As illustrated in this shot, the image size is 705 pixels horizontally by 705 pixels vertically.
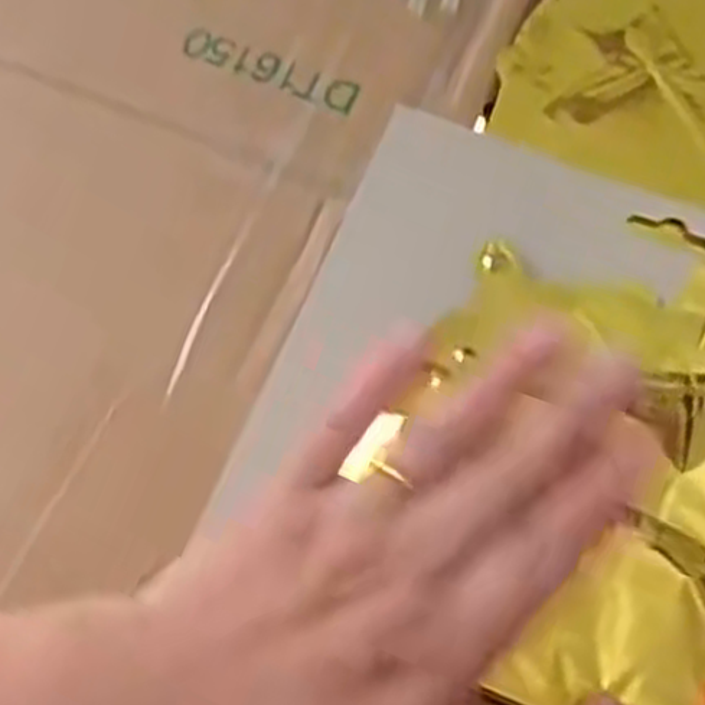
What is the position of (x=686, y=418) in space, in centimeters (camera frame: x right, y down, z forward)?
(9.7, 2.0, 32.4)

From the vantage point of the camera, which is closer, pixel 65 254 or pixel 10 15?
pixel 65 254

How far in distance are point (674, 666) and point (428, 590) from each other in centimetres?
8.4

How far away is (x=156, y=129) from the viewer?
0.376 meters

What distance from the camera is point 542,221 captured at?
357 millimetres

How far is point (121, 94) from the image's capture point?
38.0 cm

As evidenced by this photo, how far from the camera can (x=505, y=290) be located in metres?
0.344

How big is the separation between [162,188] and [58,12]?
85mm

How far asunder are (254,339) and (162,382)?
0.103ft

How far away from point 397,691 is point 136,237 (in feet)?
0.578

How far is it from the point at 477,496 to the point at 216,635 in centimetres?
7.4

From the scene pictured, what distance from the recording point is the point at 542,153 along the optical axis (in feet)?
1.215

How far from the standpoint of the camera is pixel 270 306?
347 mm

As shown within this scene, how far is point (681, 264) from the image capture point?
1.146ft

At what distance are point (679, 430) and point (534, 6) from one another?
16.6 cm

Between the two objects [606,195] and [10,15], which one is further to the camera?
[10,15]

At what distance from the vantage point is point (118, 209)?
0.359m

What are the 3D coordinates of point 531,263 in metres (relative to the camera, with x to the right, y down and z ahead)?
(0.056, -0.027, 0.349)

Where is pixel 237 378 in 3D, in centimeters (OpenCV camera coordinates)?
(-3.5, 0.8, 33.8)

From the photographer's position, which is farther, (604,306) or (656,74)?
(656,74)

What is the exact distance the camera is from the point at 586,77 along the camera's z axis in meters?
0.385
